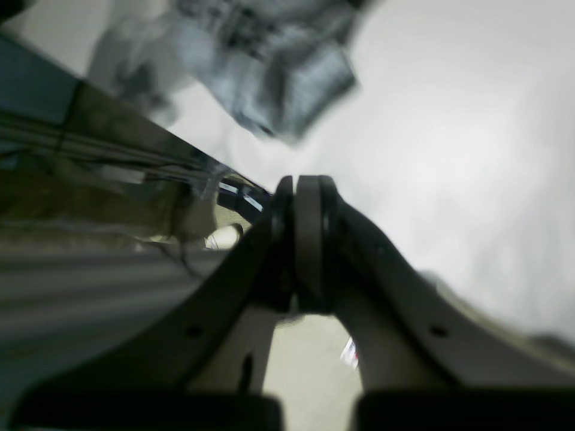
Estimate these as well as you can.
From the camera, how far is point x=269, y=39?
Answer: Approximately 35.1 cm.
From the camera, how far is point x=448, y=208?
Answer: Approximately 24.6 cm.
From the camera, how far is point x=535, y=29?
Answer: Approximately 22.8 cm.
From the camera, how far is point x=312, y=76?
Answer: Approximately 32.0 cm.
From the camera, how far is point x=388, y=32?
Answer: Approximately 28.6 cm.
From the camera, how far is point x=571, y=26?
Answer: Approximately 21.6 cm.
